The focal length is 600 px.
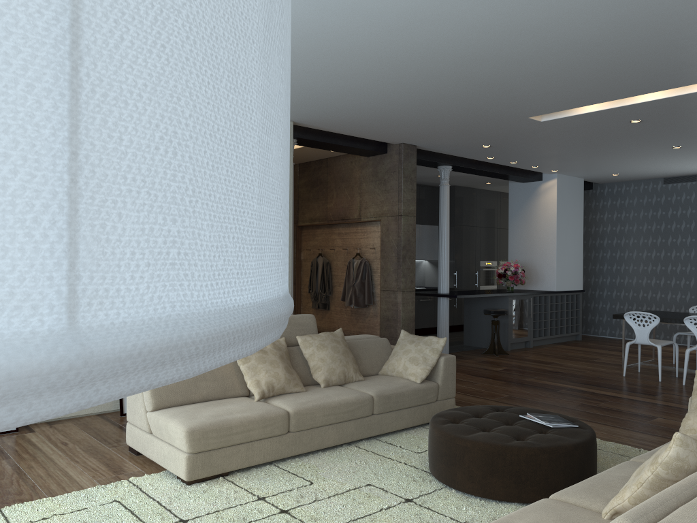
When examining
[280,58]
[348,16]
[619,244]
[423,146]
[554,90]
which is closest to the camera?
[280,58]

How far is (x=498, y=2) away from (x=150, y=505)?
3.60 m

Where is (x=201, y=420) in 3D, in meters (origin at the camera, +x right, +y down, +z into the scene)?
(-0.93, 1.01, 3.82)

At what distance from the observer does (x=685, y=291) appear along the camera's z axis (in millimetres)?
10650

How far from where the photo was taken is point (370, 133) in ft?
24.6

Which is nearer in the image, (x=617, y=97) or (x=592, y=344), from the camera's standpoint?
(x=617, y=97)

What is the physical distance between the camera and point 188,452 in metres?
3.69

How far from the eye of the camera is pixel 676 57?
4.64m

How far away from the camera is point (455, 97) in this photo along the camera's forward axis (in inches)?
229

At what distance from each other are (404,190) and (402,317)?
1.69 metres

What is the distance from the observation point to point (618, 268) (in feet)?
37.9

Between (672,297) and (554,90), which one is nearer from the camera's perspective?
(554,90)

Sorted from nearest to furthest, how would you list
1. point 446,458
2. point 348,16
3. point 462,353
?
point 446,458 < point 348,16 < point 462,353

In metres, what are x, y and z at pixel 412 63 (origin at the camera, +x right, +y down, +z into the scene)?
(0.52, -1.59, 4.85)

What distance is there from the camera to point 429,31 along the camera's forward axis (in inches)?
164

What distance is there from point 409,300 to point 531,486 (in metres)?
4.76

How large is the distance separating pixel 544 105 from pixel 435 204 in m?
6.42

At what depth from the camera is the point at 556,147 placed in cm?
823

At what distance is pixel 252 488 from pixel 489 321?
698 centimetres

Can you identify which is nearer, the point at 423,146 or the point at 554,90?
the point at 554,90

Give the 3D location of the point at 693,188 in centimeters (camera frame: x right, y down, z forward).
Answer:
(605, -128, 1057)

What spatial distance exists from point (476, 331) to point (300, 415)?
6.47m

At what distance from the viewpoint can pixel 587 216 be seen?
12.0m
